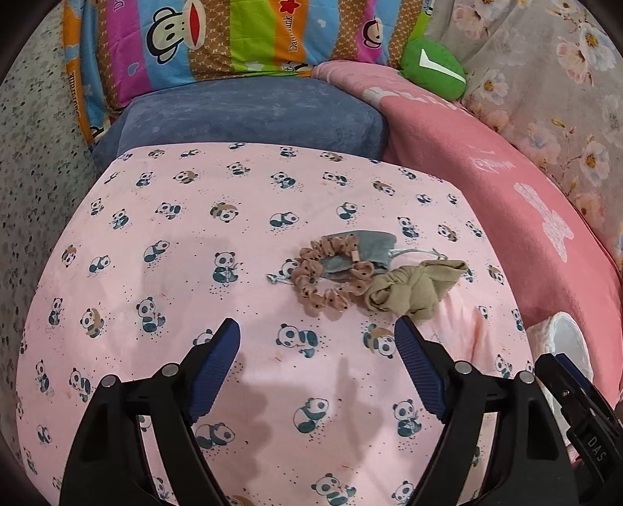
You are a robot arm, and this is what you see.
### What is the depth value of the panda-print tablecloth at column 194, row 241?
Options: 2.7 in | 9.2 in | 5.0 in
9.2 in

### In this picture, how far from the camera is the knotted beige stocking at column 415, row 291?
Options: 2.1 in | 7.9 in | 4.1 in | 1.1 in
7.9 in

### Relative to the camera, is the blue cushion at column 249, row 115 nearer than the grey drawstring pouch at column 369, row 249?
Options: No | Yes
No

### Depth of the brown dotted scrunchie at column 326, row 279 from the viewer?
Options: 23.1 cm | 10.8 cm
23.1 cm

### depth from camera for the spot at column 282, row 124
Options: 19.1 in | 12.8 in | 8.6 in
19.1 in

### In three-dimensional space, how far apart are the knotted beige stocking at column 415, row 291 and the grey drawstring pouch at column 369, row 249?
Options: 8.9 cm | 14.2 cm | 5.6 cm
5.6 cm

